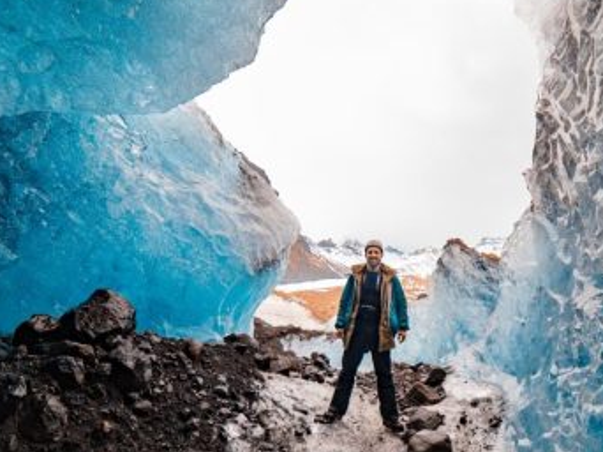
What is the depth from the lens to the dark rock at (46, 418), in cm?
311.7
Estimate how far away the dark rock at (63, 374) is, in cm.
345.3
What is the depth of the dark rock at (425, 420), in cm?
466.8
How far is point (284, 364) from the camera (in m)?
5.482
